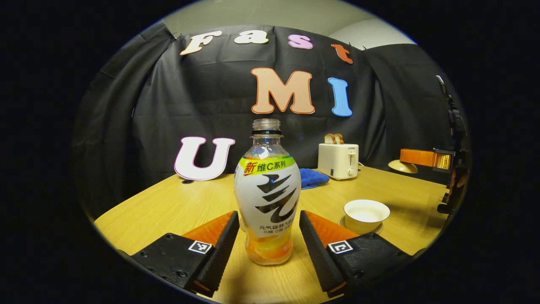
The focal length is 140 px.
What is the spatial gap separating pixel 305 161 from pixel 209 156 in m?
0.555

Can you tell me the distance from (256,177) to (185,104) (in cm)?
81.3

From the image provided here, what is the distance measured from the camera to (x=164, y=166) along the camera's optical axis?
0.624 metres

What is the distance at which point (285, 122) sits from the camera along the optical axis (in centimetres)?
74.4

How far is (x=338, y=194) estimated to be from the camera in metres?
0.353

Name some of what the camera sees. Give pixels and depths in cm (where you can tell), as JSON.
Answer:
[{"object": "light wooden bench", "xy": [168, 206], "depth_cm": 27.0}, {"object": "open cream teacup", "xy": [365, 216]}, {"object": "uncapped clear plastic bottle", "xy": [268, 198]}, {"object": "cream toaster", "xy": [338, 160], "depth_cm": 48.9}]

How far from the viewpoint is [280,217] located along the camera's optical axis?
10.7 centimetres

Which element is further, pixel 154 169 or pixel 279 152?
pixel 154 169

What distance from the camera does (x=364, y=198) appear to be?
0.297m

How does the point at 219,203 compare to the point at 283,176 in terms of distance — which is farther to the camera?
the point at 219,203

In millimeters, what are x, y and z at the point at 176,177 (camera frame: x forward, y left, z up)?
(573, 485, -140)

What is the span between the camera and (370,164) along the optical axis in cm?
82.1

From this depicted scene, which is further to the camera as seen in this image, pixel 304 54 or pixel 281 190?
pixel 304 54

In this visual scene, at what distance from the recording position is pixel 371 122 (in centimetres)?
77.9

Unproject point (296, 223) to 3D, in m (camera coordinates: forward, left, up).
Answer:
(0.234, -0.053, -0.159)

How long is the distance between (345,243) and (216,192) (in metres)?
0.443

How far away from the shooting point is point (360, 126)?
0.777m

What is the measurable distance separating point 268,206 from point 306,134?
0.698 m
